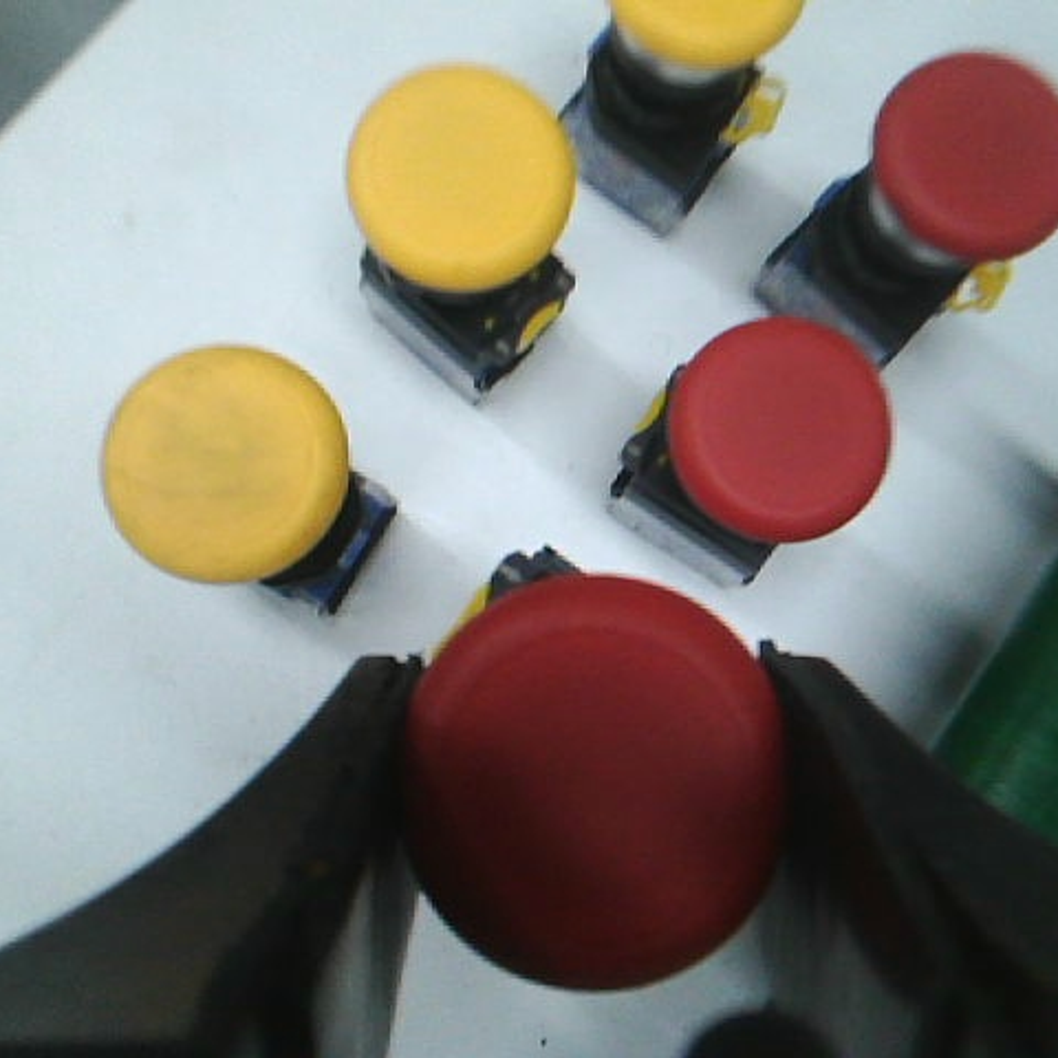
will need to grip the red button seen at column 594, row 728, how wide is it 3.8 cm
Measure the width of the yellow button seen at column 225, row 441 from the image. 3.7 cm
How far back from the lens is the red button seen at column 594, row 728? 10.6 cm
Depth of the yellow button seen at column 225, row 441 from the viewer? 17.1 cm
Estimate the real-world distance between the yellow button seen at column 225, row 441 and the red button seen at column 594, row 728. 9.2 cm
